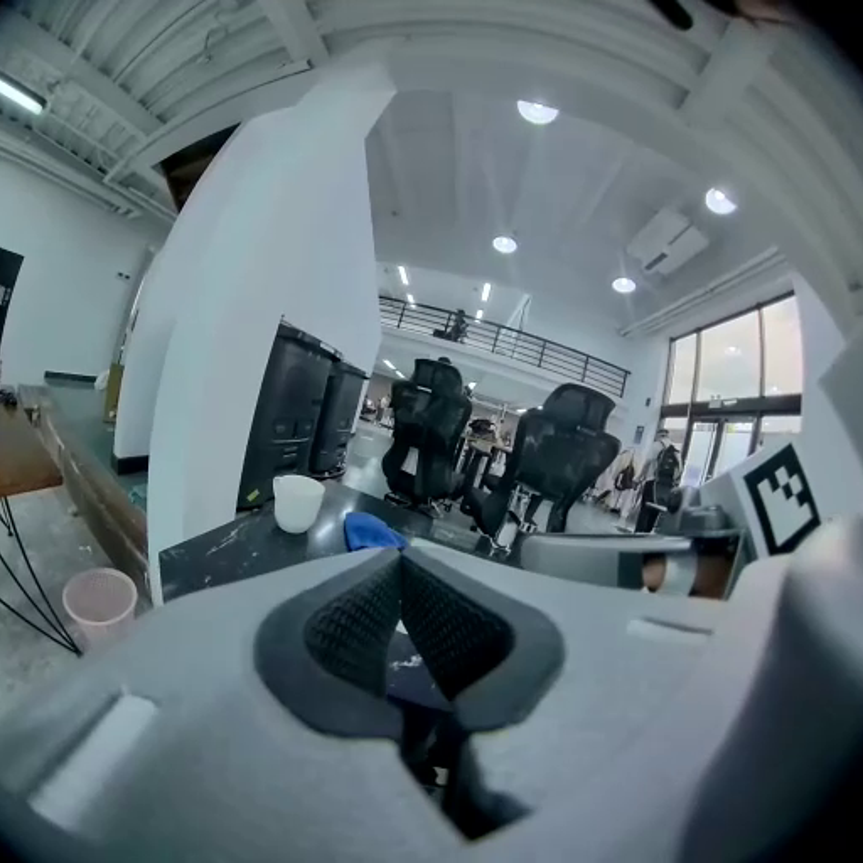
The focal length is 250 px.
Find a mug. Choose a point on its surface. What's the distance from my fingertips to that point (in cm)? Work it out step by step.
Where the fingertips would meet: at (417, 544), depth ≈ 11.0 cm
Mug: at (299, 501), depth ≈ 38.3 cm
Forward = object depth - fingertip depth = 38.3 - 11.0 = 27.3 cm
Right of the fingertips ≈ -17.0 cm
Down from the fingertips ≈ 6.5 cm
Distance = sqrt(forward^2 + right^2 + down^2) = sqrt(27.3^2 + (-17.0)^2 + 6.5^2) = 32.8 cm
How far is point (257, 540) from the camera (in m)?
0.338
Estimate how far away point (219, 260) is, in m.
0.567
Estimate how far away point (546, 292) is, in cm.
554.3
